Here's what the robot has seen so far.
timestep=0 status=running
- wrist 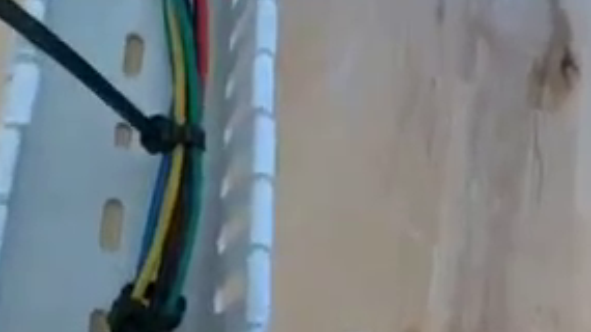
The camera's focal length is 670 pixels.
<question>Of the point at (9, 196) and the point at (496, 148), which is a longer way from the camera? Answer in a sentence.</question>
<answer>It's the point at (496, 148).</answer>
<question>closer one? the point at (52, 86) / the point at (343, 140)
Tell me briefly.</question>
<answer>Should be the point at (52, 86).</answer>
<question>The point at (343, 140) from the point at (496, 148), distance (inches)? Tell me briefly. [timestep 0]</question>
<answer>Estimated: 2.1 in.</answer>
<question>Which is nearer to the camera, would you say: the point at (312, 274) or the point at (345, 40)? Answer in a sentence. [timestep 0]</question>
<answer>The point at (312, 274) sits closer.</answer>
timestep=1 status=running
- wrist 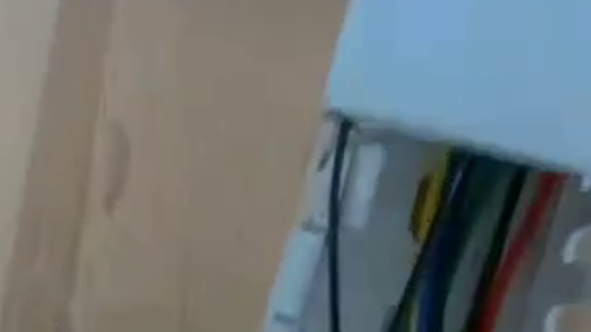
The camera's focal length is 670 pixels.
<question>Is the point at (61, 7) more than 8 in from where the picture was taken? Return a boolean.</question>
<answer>false</answer>
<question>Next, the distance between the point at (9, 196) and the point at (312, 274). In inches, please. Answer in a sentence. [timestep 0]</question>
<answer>The distance is about 3.3 in.</answer>
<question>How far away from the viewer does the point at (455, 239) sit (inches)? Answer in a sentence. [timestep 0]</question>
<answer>It's about 8.4 in away.</answer>
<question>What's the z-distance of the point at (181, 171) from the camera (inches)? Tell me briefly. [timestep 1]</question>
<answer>6.2 in.</answer>
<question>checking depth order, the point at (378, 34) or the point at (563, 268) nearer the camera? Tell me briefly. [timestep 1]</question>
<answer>The point at (378, 34), it seems.</answer>
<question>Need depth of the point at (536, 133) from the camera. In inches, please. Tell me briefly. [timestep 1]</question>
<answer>Looks like 4.3 in.</answer>
